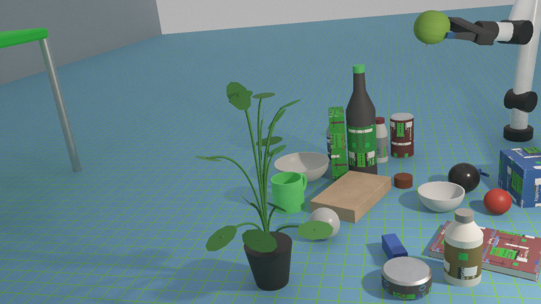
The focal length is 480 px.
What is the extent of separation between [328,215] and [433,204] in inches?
9.70

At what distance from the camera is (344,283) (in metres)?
0.88

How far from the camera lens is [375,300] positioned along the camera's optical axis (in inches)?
32.44

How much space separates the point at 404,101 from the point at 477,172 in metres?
0.88

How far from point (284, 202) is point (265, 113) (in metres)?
0.92

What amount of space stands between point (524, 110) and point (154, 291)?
1129mm

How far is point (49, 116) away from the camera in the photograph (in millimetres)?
2391

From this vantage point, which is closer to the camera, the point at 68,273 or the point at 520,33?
the point at 68,273

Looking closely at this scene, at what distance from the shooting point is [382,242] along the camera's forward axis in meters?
0.96

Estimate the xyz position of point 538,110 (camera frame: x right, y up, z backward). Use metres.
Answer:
(0.931, 0.143, -1.679)

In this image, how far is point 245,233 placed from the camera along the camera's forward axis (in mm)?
796

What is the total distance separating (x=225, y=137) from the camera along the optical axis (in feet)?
5.78

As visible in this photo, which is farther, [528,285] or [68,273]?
[68,273]

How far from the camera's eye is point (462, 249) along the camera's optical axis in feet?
2.65

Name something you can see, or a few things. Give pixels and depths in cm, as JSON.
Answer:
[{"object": "box", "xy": [521, 175], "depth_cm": 104.7}, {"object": "mug", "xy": [289, 192], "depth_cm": 113.2}, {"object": "cylinder", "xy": [403, 180], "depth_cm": 120.5}]

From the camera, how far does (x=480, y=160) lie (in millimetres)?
1332

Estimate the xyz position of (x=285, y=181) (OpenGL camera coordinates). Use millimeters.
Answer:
(37, -73, -1202)
